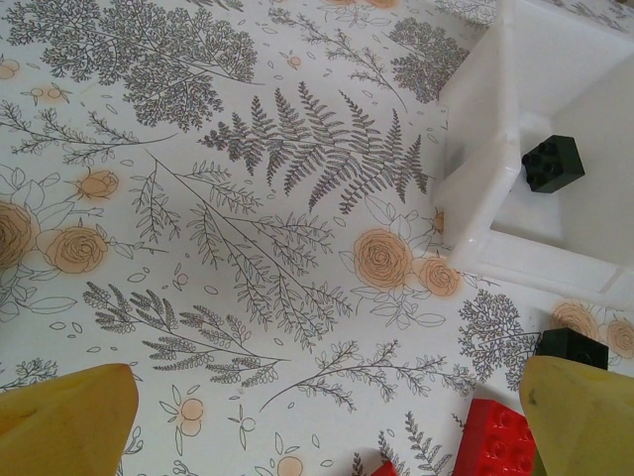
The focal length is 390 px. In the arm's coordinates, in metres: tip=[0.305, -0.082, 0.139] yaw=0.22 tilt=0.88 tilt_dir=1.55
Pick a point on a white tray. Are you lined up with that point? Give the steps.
White tray: pixel (475, 198)
Going straight down, the gripper lands at: (262, 390)
Error right in the picture: about 0.106 m
Error up in the picture: about 0.097 m
Picture right, in the arm's axes = (cos(yaw), sin(yaw)) = (cos(0.22), sin(0.22)) = (0.976, 0.218)
Picture up, in the arm's axes = (-sin(yaw), cos(yaw)) = (-0.218, 0.976)
Move = error right * picture right + error up * picture up = 0.106 * (0.976, 0.218) + 0.097 * (-0.218, 0.976) = (0.082, 0.118) m
Goal = tip + move = (0.305, -0.082) + (0.082, 0.118) = (0.387, 0.036) m
Length of the move = sqrt(0.082^2 + 0.118^2) = 0.144 m
Lined up (within 0.02 m)? 0.144 >= 0.02, so no
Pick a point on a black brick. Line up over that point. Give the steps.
Black brick: pixel (554, 162)
Going straight down, the gripper lands at: (262, 390)
Error right in the picture: about 0.196 m
Error up in the picture: about 0.150 m
Picture right, in the arm's axes = (cos(yaw), sin(yaw)) = (cos(0.22), sin(0.22)) = (0.976, 0.218)
Picture up, in the arm's axes = (-sin(yaw), cos(yaw)) = (-0.218, 0.976)
Move = error right * picture right + error up * picture up = 0.196 * (0.976, 0.218) + 0.150 * (-0.218, 0.976) = (0.159, 0.189) m
Goal = tip + move = (0.305, -0.082) + (0.159, 0.189) = (0.464, 0.107) m
Length of the move = sqrt(0.159^2 + 0.189^2) = 0.247 m
Lined up before the move (within 0.02 m)? 0.247 >= 0.02, so no
